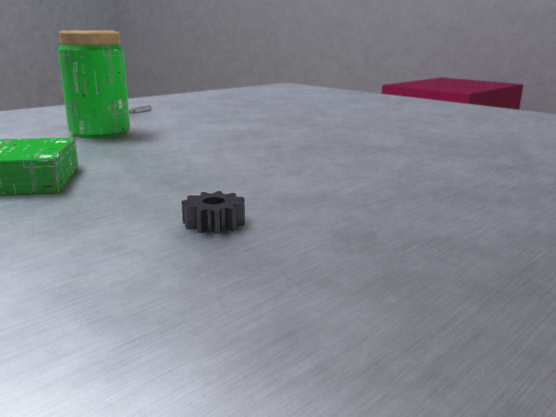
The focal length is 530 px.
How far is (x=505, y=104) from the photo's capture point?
7.562ft

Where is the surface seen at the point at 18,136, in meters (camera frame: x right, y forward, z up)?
(-0.316, 0.641, 0.087)

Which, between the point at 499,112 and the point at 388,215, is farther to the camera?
the point at 499,112

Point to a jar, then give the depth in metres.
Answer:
[94, 83], 0.611 metres

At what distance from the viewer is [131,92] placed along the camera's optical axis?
4477 mm

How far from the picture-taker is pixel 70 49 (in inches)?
23.57

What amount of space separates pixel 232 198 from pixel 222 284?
101 mm

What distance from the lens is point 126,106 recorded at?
65.2cm

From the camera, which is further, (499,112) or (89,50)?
(499,112)

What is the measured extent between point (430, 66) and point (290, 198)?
9.059 ft

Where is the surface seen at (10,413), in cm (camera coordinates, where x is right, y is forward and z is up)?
(-9.7, 19.1, -7.4)

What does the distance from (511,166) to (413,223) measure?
0.703ft

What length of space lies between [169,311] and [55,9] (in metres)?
4.234

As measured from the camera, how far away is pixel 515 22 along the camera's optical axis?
263.1 cm

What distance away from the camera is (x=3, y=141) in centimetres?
48.5

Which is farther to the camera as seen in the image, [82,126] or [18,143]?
[82,126]

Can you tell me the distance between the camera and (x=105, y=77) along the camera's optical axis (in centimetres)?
61.5

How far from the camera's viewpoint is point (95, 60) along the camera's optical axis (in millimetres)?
603
